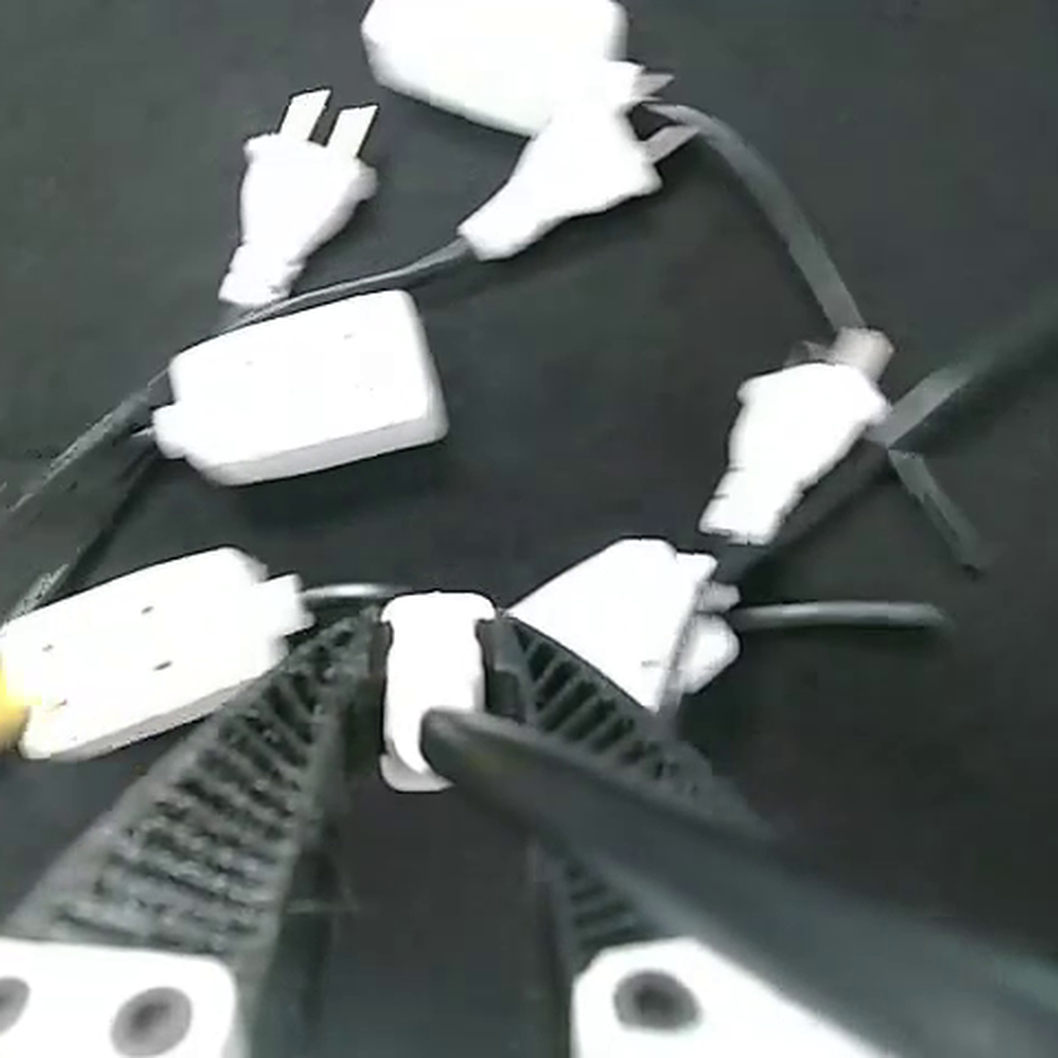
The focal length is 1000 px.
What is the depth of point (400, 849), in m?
0.199
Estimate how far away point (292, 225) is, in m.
0.228
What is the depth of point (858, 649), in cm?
19.9
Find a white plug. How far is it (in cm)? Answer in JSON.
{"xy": [303, 188], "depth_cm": 22.9}
